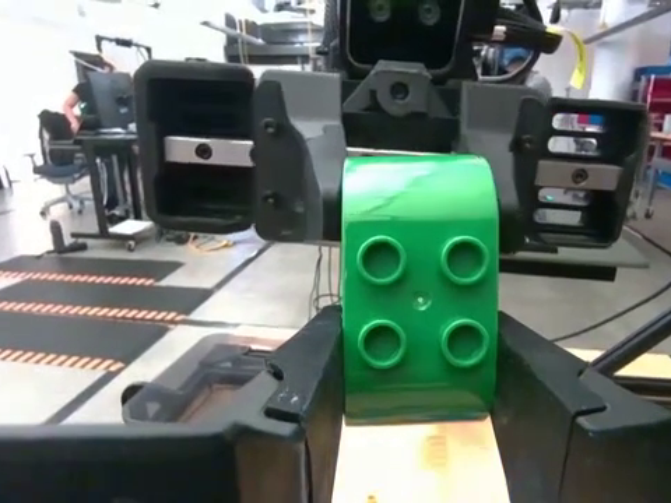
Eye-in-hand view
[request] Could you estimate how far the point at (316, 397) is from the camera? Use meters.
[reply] 0.069 meters
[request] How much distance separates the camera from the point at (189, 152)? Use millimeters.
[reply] 168 millimeters
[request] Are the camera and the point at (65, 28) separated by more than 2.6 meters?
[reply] Yes
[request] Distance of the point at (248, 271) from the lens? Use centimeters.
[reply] 365.6 centimeters
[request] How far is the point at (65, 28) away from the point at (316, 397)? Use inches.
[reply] 249.5 inches
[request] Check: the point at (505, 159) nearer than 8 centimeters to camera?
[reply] No
